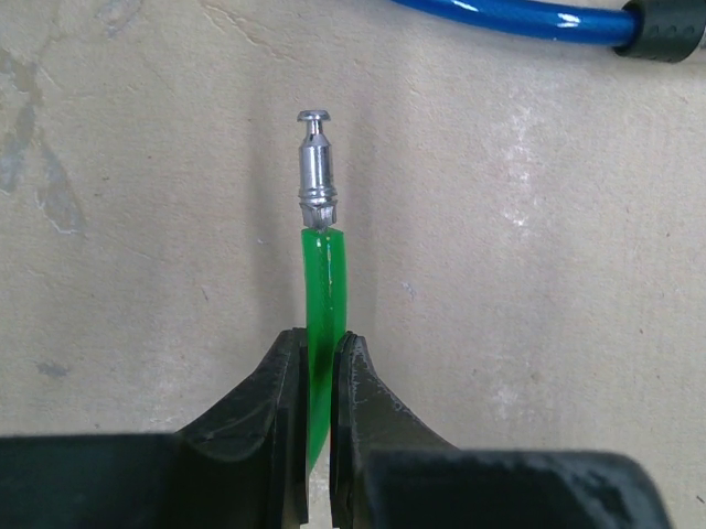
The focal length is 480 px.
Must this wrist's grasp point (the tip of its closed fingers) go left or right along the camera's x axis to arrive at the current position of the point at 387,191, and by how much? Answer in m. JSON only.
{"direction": "right", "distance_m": 0.022}

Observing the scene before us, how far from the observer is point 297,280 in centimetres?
18.1

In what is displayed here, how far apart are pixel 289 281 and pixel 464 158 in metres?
0.08

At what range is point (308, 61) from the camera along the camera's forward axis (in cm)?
18.0

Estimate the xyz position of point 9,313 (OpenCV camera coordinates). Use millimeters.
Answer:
(-128, 18, 175)

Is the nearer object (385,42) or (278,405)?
(278,405)

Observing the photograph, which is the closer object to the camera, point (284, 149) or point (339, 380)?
point (339, 380)

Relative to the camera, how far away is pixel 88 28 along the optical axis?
6.89 inches

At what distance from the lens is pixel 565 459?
3.3cm

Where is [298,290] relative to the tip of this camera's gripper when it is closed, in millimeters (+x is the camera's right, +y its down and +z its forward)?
(-12, -16, 33)

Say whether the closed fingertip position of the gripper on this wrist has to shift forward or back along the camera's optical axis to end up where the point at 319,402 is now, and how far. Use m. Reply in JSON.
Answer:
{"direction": "back", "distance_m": 0.023}

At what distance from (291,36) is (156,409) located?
0.15 metres

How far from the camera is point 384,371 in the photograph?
184 mm

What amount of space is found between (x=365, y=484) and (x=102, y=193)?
0.583ft

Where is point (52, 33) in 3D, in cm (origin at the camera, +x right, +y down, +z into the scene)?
(-11.2, -8.6, 17.4)

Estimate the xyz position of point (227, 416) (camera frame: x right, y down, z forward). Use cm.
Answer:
(-2.2, 2.6, 8.2)

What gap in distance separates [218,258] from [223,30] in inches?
3.39

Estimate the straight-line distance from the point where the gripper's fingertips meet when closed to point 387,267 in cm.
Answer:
4.8

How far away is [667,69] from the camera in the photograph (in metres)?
0.19

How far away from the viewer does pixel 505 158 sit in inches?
7.31

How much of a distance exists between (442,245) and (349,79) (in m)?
0.07

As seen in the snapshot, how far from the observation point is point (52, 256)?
6.90 inches

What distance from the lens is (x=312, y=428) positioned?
0.11m

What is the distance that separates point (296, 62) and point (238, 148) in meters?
0.04

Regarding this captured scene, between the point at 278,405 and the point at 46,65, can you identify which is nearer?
the point at 278,405
